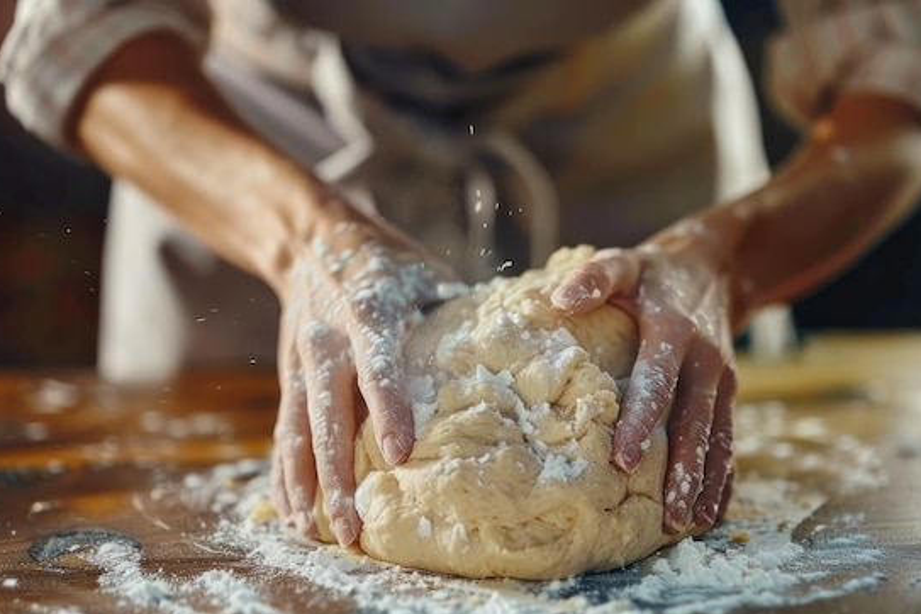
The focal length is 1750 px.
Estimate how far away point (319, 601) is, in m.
0.909
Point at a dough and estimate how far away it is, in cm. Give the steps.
Pixel: (513, 441)
Edges: (468, 574), (580, 248)
Size in the image = √((580 - 468)² + (574 - 248)²) = 345 px
True size ≈ 19.0 cm
Depth = focal length · true size / size in the image = 1750 · 19.0 / 345 = 96.4 cm
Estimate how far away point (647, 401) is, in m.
0.974
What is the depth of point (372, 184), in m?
1.449
